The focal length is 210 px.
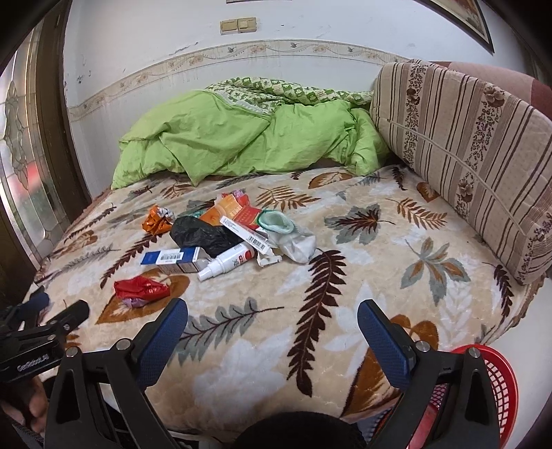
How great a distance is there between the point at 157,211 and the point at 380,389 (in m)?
0.497

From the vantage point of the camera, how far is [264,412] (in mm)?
165

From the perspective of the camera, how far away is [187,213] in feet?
1.611

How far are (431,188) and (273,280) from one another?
23.78 inches

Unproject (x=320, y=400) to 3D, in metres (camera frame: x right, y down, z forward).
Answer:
(0.051, 0.171, 0.173)

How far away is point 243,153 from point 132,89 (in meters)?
0.777

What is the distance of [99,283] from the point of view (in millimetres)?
305

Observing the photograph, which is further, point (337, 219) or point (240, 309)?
point (337, 219)

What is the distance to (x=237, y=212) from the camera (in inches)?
17.42

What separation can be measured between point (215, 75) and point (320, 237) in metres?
0.917

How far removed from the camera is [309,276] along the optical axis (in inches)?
12.09

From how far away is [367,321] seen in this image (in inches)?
3.95

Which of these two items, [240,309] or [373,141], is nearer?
[240,309]

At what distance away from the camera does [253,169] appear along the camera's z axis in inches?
27.25

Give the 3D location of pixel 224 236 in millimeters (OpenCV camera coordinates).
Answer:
(-81, -3, 350)

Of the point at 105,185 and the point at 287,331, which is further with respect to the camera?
the point at 105,185

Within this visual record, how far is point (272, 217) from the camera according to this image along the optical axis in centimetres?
31.4
